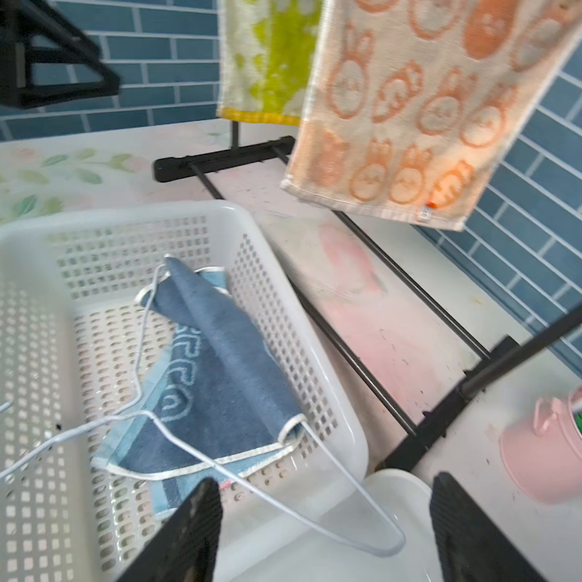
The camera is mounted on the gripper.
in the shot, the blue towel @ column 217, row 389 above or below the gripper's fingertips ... above
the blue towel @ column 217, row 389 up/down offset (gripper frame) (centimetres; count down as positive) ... +15.7
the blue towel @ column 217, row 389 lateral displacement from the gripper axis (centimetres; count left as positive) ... +11.4
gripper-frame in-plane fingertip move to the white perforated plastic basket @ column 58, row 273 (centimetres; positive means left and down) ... +29.8, +5.1
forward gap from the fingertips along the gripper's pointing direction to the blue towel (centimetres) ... 22.2
